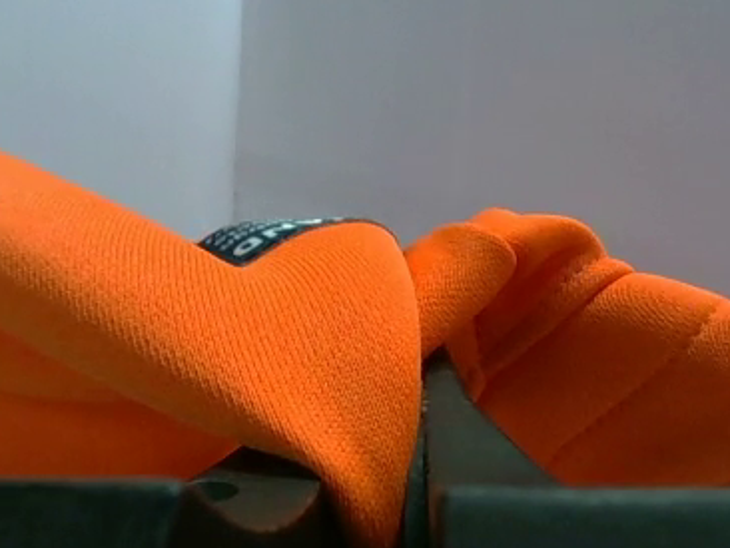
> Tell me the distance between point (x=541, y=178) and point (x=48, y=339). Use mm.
779 mm
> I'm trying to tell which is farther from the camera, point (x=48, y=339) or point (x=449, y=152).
Point (x=449, y=152)
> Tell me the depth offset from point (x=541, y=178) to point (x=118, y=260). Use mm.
-734 mm
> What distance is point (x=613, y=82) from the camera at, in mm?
765 mm
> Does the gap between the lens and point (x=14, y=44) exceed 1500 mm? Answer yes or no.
No
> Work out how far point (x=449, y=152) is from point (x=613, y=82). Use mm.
211 mm
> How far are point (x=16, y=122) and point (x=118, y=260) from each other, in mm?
924 mm
